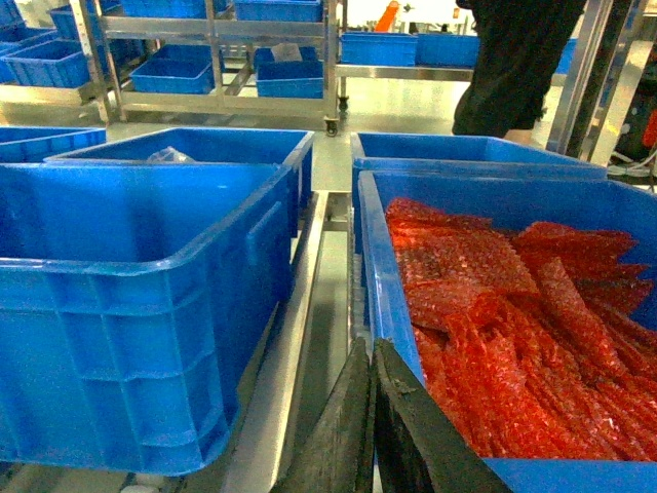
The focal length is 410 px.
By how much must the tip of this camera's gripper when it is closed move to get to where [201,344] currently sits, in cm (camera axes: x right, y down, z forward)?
(-9.7, 3.6, 17.2)

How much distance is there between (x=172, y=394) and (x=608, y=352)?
0.323 metres

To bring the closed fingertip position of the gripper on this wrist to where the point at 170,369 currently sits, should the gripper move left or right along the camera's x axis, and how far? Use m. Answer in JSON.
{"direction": "left", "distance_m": 0.111}

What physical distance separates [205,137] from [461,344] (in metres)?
0.870

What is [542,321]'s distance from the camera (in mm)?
390

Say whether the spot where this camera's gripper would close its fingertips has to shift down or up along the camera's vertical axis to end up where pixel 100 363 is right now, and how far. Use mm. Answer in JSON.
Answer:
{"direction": "down", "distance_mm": 43}

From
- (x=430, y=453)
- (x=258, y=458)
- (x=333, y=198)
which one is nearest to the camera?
(x=430, y=453)

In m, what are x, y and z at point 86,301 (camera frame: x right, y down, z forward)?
(-0.140, 0.026, 0.231)

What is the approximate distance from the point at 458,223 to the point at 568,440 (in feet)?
1.051

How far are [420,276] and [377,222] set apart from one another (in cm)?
10.7

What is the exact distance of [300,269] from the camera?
0.602 m

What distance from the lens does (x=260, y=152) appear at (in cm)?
99.8

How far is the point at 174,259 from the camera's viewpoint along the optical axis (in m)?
0.230

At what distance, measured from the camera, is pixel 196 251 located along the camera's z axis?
0.244 meters

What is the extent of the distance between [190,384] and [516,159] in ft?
2.634

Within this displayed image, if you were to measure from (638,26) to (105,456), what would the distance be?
3.133ft

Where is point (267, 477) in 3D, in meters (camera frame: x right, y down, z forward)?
(-0.051, 0.168, 0.311)

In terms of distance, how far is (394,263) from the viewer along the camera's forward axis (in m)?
0.269

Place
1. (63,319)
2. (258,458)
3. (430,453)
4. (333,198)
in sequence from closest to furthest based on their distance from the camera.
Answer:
(430,453), (63,319), (258,458), (333,198)

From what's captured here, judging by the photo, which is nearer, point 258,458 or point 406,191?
point 258,458

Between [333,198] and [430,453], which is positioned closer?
[430,453]

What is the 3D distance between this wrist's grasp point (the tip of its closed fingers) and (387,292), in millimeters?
135

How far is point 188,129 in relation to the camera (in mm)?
985

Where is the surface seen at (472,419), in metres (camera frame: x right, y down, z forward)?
(0.089, 0.107, 0.267)

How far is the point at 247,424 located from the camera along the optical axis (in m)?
0.344

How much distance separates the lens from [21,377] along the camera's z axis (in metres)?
0.257
